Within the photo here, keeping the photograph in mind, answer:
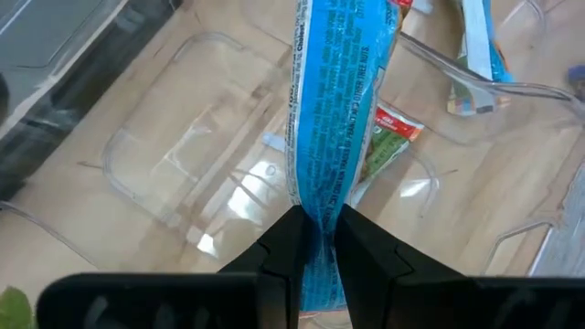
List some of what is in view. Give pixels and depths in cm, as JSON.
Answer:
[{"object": "blue bar", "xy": [334, 100], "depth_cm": 8.2}, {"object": "red-green bar", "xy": [388, 137], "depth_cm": 18.9}]

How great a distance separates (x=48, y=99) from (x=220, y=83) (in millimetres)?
127

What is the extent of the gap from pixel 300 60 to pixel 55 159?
0.727 feet

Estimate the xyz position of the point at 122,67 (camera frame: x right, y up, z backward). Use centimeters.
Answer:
(-13.4, 7.8, -22.7)

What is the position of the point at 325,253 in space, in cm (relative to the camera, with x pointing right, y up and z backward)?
(1.0, -2.8, -9.6)

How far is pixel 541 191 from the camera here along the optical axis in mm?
224

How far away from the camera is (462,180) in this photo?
223mm

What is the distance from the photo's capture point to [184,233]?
209 mm

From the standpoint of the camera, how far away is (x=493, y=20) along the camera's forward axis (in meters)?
0.246

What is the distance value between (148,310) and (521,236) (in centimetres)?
26.3

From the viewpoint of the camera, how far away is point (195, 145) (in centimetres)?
21.9

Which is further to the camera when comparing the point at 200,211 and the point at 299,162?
the point at 200,211

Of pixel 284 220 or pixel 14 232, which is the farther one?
pixel 14 232

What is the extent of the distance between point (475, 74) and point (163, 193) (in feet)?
0.786

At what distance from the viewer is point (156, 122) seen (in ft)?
0.727

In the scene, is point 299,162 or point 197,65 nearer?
point 299,162

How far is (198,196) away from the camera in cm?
21.3

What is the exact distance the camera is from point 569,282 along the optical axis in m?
0.035
